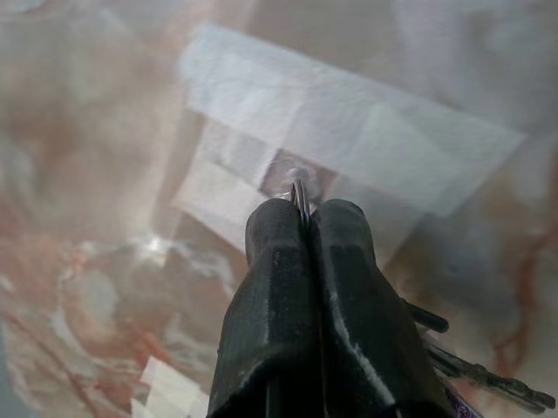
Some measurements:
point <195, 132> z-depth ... 0.149 m
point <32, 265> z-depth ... 0.268 m
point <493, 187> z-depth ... 0.108 m
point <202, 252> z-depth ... 0.177 m
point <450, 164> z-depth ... 0.111 m
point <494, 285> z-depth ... 0.120 m
